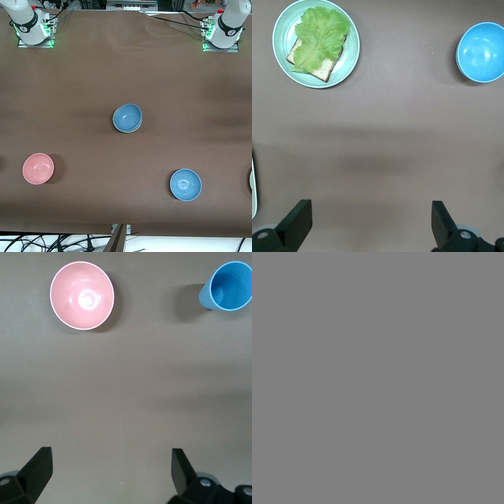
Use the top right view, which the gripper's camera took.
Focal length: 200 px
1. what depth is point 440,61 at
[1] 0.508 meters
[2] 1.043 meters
[1] 0.508 meters
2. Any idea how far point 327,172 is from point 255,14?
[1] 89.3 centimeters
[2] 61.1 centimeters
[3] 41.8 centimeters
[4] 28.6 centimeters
[3] 41.8 centimeters
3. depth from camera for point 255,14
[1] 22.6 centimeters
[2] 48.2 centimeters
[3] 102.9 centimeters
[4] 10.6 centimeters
[2] 48.2 centimeters
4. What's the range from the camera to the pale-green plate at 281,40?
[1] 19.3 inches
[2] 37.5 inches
[1] 19.3 inches
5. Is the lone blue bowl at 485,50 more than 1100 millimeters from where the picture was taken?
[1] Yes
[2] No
[2] No
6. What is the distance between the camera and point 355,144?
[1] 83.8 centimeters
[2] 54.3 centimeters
[2] 54.3 centimeters
